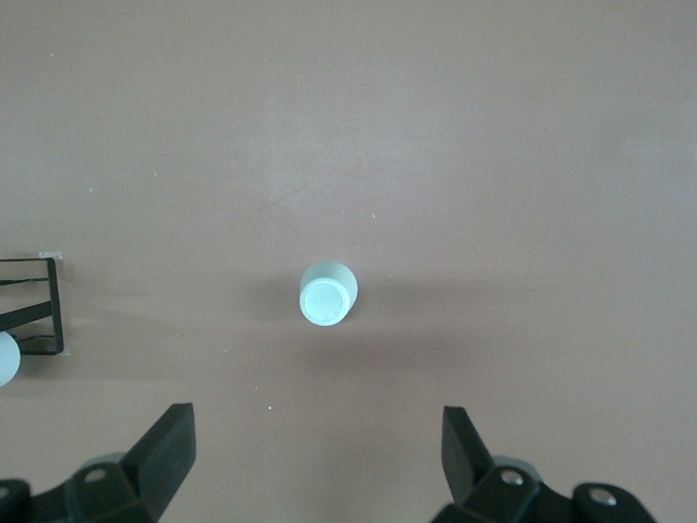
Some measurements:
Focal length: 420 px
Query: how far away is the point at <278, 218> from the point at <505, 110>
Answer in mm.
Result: ~318mm
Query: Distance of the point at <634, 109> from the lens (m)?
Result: Approximately 0.522m.
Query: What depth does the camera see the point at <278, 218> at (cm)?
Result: Depth: 54.5cm.
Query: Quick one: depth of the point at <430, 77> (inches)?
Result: Depth: 20.5in.
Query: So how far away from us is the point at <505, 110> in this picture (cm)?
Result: Looks like 52.4cm.
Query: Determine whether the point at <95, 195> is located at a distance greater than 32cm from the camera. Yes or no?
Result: yes
